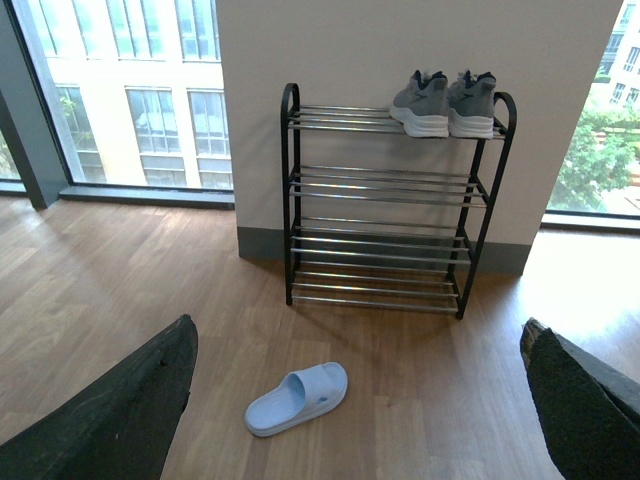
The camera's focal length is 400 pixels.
**Question:** How long is the sandal at pixel (x=298, y=397) please? Tell me briefly.
**Answer:** Best guess, 8.7 inches.

**Question:** the sandal at pixel (x=298, y=397) how wide
Tell me briefly.
**Answer:** Close to 3.8 inches.

**Question:** How far is the sneakers at pixel (x=446, y=103) from where the picture was taken? Tell me briefly.
**Answer:** The depth is 28.7 inches.

